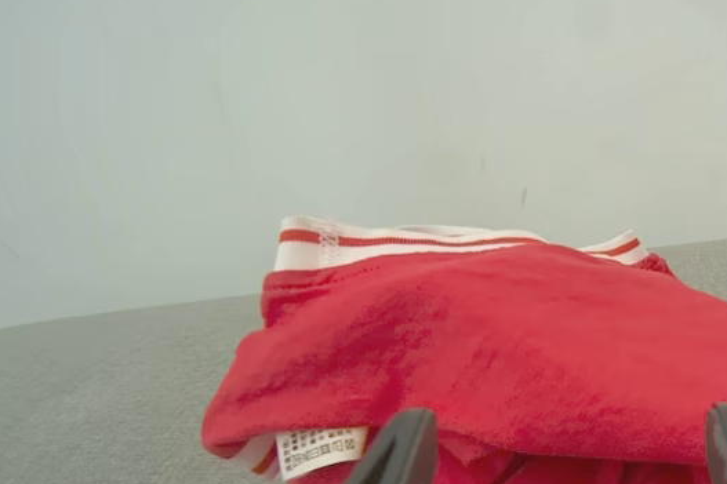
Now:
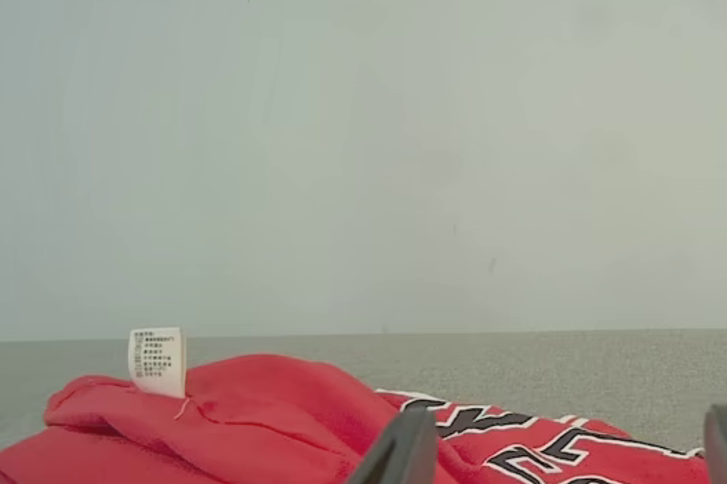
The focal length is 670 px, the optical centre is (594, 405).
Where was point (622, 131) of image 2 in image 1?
[645, 40]
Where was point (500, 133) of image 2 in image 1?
[518, 56]
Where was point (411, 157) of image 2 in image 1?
[431, 92]
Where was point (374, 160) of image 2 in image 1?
[394, 100]
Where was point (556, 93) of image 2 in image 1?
[573, 6]
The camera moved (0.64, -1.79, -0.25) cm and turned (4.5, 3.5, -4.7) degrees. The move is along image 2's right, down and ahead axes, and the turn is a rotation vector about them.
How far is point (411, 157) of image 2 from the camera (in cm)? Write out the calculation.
In image 1: (431, 92)
Lens distortion: small
Corrected for the turn = (431, 92) rotated by (-4.5, -3.5, 4.7) degrees = (417, 136)
Parallax in y = 136 - 157 = -21 px
Pixels from centre = 136 - 405 = -269 px
Depth = (focal length * move down - pixels from centre * move ahead) / parallax = (670 * (-1.79) - (-269) * (-0.25)) / (-21) = (-1199.3 - 67.25) / (-21) = -1266.55 / (-21) = 60.3 cm
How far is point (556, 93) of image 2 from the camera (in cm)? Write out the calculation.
In image 1: (573, 6)
Lens distortion: small
Corrected for the turn = (573, 6) rotated by (-4.5, -3.5, 4.7) degrees = (563, 71)
Parallax in y = 71 - 93 = -22 px
Pixels from centre = 71 - 405 = -334 px
Depth = (focal length * move down - pixels from centre * move ahead) / parallax = (670 * (-1.79) - (-334) * (-0.25)) / (-22) = (-1199.3 - 83.5) / (-22) = -1282.8 / (-22) = 58.3 cm
